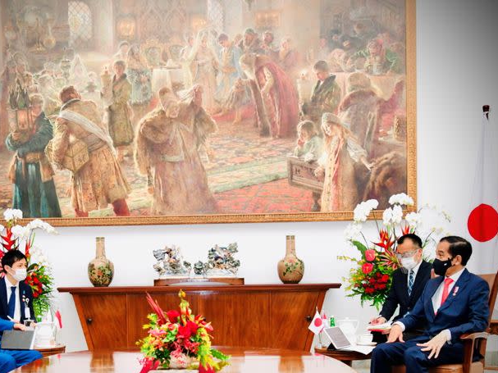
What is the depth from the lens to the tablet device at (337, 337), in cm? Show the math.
Edges: (329, 326), (344, 349)
Actual size parallel to the image plane ≈ 23.1 cm
Apparent size = √((344 − 329)² + (349 − 326)²) = 27 px
Focal length ≈ 610 px
Distance = focal length × actual size ÷ apparent size = 610 × 23.1 ÷ 27 = 521.9 cm
